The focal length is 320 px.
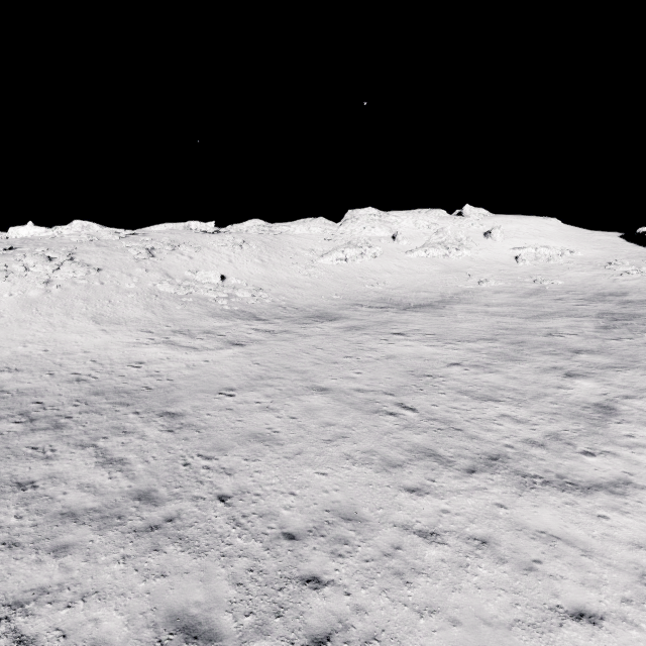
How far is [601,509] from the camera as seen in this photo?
31.4ft

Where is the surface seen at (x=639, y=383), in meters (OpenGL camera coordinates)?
(16.09, -3.05, -16.42)

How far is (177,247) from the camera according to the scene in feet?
131

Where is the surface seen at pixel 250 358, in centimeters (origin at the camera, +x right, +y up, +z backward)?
(-420, -209, -1881)

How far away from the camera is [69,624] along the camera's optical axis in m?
6.07

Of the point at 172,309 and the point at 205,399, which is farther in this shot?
the point at 172,309

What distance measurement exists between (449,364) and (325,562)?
535 inches

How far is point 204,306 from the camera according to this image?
94.2ft

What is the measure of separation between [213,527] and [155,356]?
13.2 m

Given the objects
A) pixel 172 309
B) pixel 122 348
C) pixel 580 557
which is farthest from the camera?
pixel 172 309

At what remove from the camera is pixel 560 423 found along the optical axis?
44.4ft

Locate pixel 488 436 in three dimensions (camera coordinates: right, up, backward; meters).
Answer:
(6.45, -4.44, -12.63)

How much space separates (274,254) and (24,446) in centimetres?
3793

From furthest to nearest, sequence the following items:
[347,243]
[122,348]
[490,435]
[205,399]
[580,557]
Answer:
[347,243]
[122,348]
[205,399]
[490,435]
[580,557]

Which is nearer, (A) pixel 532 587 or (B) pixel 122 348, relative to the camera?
(A) pixel 532 587

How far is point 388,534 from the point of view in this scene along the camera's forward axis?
8.38 m

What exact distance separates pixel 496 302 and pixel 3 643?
39.1 metres

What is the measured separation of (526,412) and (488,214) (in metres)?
68.5

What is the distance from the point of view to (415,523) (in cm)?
877

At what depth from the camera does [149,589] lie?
6723 millimetres

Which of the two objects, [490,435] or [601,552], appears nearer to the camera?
[601,552]

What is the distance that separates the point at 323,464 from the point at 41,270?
32236 millimetres

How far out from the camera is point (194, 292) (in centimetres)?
3061
